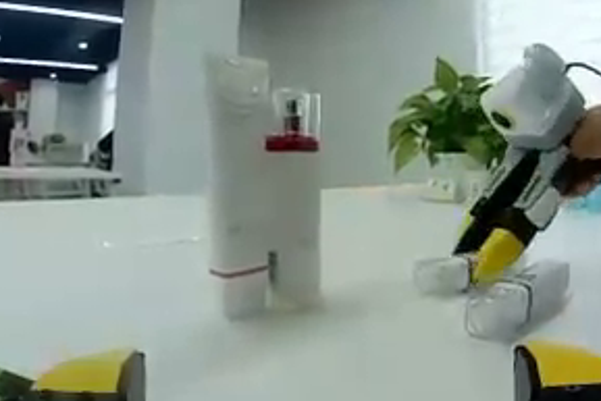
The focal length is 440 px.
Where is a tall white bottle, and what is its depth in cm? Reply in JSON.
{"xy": [236, 82], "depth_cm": 29.2}
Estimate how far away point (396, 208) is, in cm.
92.9
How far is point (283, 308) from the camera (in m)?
0.311
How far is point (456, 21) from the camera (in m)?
2.692
